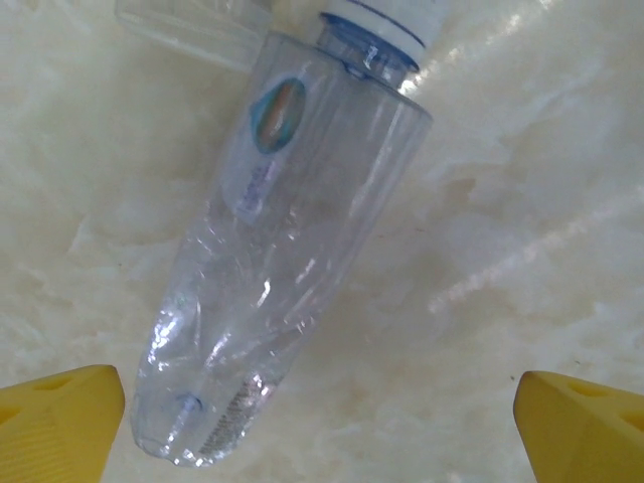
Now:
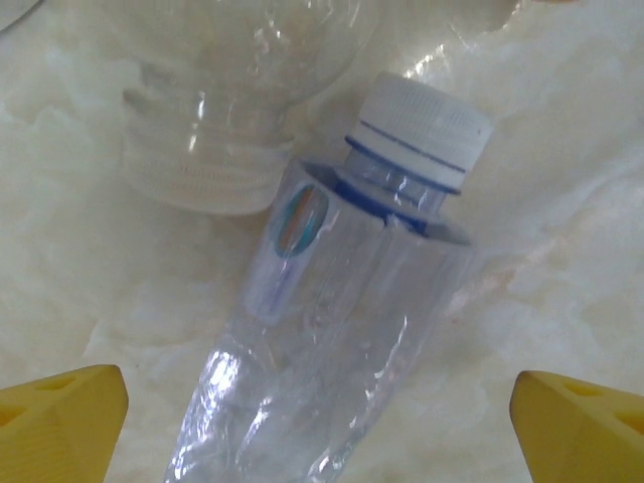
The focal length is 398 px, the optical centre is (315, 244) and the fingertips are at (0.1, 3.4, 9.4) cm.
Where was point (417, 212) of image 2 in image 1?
[381, 80]
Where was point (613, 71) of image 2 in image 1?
out of view
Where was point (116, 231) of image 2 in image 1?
[107, 124]
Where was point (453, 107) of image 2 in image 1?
out of view
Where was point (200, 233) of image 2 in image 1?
[185, 129]
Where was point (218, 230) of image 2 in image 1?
[202, 127]
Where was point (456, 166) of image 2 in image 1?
[417, 37]
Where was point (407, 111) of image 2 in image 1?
out of view
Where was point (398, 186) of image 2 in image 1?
[366, 58]
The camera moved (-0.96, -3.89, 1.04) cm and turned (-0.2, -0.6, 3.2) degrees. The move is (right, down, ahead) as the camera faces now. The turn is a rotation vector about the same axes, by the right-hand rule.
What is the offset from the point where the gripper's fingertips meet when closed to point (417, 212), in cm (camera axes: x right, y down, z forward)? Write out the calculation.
In image 1: (381, 80)
Lens distortion: small
Corrected for the turn = (381, 80) rotated by (0.2, 0.6, -3.2) degrees = (376, 75)
Shift in y = 75 − 212 = -137 px
Pixels from centre = 75 − 244 = -169 px
Depth = (focal length × move down − pixels from centre × move ahead) / shift = (398 × (-3.89) − (-169) × 1.04) / (-137) = (-1548.22 − (-175.76)) / (-137) = -1372.46 / (-137) = 10.0 cm
Right of the camera = (x − centre x) × depth / focal length = (417 − 315) × 10.0 / 398 = 2.6 cm
Down from the camera = (y − centre y) × depth / focal length = (212 − 244) × 10.0 / 398 = -0.8 cm
From the fingertips = (right, down, depth) − fingertips = (2.6, -0.8, 10.0) − (0.1, 3.4, 9.4) = (2.5, -4.2, 0.6) cm
Between the fingers? no
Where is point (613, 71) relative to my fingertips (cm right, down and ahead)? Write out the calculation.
In image 1: out of view, so can't triangulate
Estimated depth ≈ 11.8 cm
Right of the camera ≈ 9.0 cm
Down from the camera ≈ -5.2 cm
From the fingertips = (right, down, depth) − fingertips = (9.0, -5.2, 11.8) − (0.1, 3.4, 9.4) = (8.9, -8.6, 2.4) cm
Between the fingers? no
